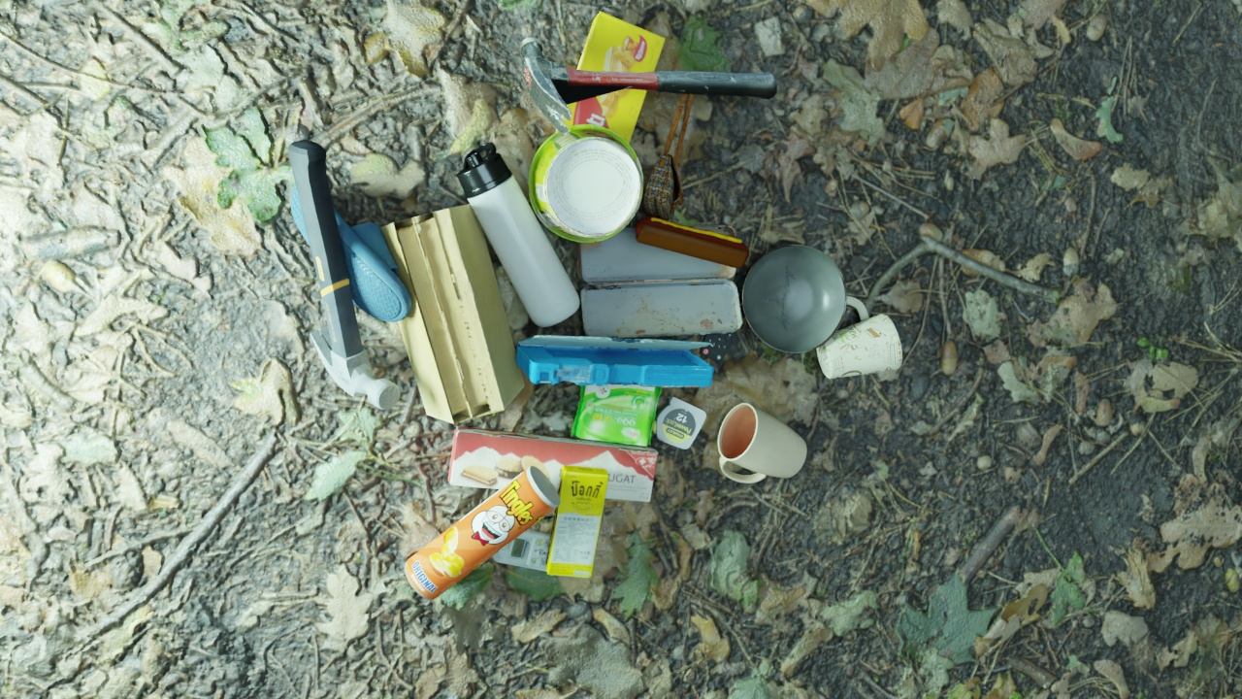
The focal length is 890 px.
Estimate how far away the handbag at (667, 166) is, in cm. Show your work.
Opposite edges: (686, 94), (658, 218)
Actual size parallel to the image plane ≈ 16.5 cm
Size in pixels = √((686 − 658)² + (218 − 94)²) = 127 px
Distance from the camera = focal length × actual size ÷ size in pixels = 890 × 16.5 ÷ 127 = 115.6 cm
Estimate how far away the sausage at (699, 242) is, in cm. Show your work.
Opposite edges: (635, 225), (748, 256)
Actual size parallel to the image plane ≈ 15.3 cm
Size in pixels = √((748 − 635)² + (256 − 225)²) = 117 px
Distance from the camera = focal length × actual size ÷ size in pixels = 890 × 15.3 ÷ 117 = 116.4 cm
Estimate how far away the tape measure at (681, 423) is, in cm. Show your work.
Opposite edges: (689, 403), (668, 444)
Actual size parallel to the image plane ≈ 6.4 cm
Size in pixels = √((689 − 668)² + (444 − 403)²) = 46 px
Distance from the camera = focal length × actual size ÷ size in pixels = 890 × 6.4 ÷ 46 = 123.8 cm
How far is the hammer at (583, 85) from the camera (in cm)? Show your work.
Opposite edges: (523, 58), (775, 93)
Actual size parallel to the image plane ≈ 31.4 cm
Size in pixels = √((775 − 523)² + (93 − 58)²) = 254 px
Distance from the camera = focal length × actual size ÷ size in pixels = 890 × 31.4 ÷ 254 = 110.0 cm
